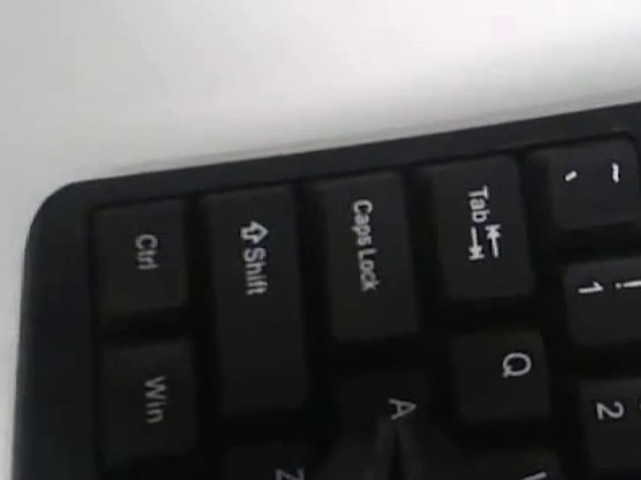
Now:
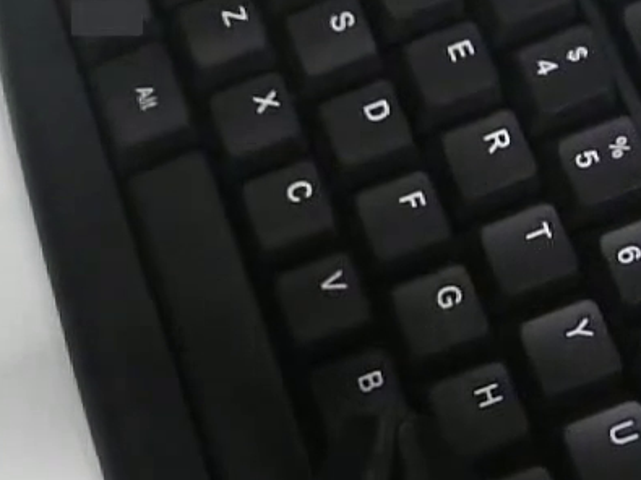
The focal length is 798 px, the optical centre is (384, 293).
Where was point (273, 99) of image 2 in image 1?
out of view
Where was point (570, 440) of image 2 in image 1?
out of view
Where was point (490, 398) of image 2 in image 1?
out of view
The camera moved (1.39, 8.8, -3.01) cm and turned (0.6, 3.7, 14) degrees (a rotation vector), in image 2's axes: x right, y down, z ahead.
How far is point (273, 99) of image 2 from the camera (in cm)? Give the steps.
Same point in image 1: out of view, so can't triangulate
Depth: about 15.1 cm
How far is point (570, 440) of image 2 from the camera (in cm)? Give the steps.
Same point in image 1: out of view, so can't triangulate
Depth: about 13.6 cm
